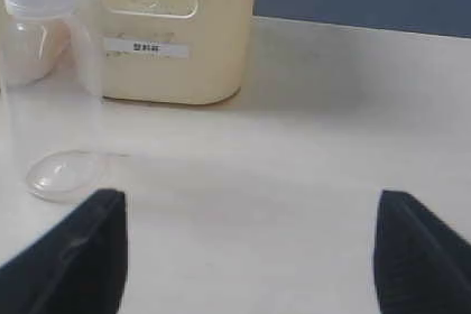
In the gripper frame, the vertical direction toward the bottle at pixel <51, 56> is down.
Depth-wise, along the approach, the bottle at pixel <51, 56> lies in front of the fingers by 0.220 metres.
